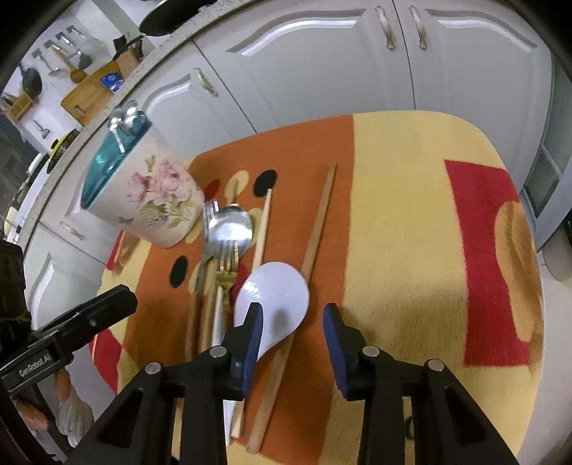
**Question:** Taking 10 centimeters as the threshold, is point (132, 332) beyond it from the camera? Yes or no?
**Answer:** yes

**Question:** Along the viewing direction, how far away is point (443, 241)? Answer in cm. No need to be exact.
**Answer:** I'd say 12 centimeters.

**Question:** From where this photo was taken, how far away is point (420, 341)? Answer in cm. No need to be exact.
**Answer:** 10 centimeters, roughly.

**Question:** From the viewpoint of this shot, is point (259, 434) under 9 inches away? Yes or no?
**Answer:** yes

